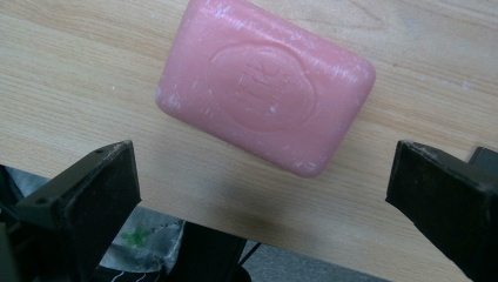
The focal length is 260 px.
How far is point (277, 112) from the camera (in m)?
0.097
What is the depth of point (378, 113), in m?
0.123
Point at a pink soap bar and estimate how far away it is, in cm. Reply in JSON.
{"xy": [266, 85], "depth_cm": 9.5}
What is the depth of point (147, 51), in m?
0.125
